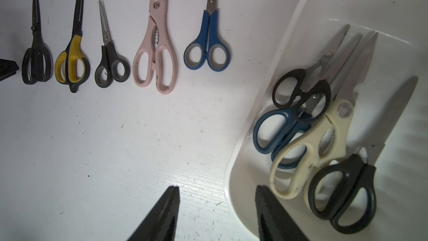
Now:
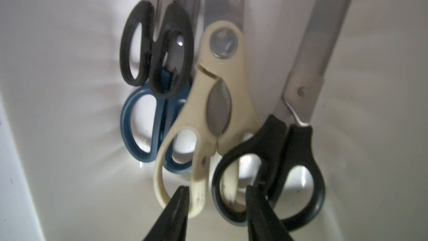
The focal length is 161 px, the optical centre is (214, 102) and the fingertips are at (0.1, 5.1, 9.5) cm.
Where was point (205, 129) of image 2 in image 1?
[317, 149]
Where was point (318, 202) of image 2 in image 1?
[371, 214]
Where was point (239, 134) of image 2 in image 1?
[334, 159]
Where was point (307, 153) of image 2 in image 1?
[371, 181]
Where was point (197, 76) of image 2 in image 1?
[324, 119]
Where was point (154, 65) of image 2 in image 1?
[300, 103]
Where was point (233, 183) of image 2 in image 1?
[319, 187]
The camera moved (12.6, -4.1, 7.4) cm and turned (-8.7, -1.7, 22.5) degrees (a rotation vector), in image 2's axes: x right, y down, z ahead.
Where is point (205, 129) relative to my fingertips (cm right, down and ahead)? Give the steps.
Match in image 1: (317, 149)
Lens distortion: small
With the camera's turn undone = (317, 149) rotated by (8.7, 1.7, -22.5) degrees = (328, 81)
Disparity in x = 328 - 205 = 123 px
Pixels from centre = 328 - 214 = 114 px
Depth = (focal length * move right - pixels from centre * move ahead) / disparity = (161 * 12.6 - 114 * 7.4) / 123 = (2028.6 - 843.6) / 123 = 1185 / 123 = 9.6 cm
Right of the camera = (x - centre x) * depth / focal length = (205 - 214) * 9.6 / 161 = -0.5 cm
Down from the camera = (y - centre y) * depth / focal length = (129 - 102) * 9.6 / 161 = 1.6 cm
Offset = (right, down, depth) - fingertips = (-0.5, 1.6, 9.6) - (0.1, 5.1, 9.5) = (-0.6, -3.5, 0.1) cm
Between the fingers? no
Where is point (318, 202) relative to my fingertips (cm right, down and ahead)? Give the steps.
Match in image 1: (371, 214)
Lens distortion: small
With the camera's turn undone = (371, 214) rotated by (8.7, 1.7, -22.5) degrees = (396, 120)
Disparity in y = 120 - 202 = -82 px
Pixels from centre = 120 - 102 = 18 px
Depth = (focal length * move down - pixels from centre * move ahead) / disparity = (161 * (-4.1) - 18 * 7.4) / (-82) = (-660.1 - 133.2) / (-82) = -793.3 / (-82) = 9.7 cm
Right of the camera ≈ 6.2 cm
Down from the camera ≈ 5.6 cm
Offset = (right, down, depth) - fingertips = (6.2, 5.6, 9.7) - (0.1, 5.1, 9.5) = (6.1, 0.5, 0.2) cm
Between the fingers? no
